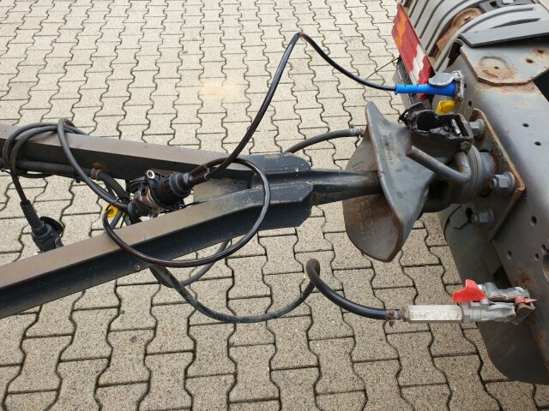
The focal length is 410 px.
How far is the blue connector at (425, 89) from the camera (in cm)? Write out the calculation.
Edges: (395, 91), (456, 89)
Real size: about 14.4 cm
Size in pixels = sqrt((456 - 395)^2 + (91 - 89)^2) = 61 px
Distance from the camera = focal length * real size / size in pixels = 410 * 14.4 / 61 = 96.8 cm
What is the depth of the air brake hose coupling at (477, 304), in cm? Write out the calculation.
Edges: (402, 309), (534, 309)
Real size: about 24.2 cm
Size in pixels = 534 - 402 = 132 px
Distance from the camera = focal length * real size / size in pixels = 410 * 24.2 / 132 = 75.2 cm
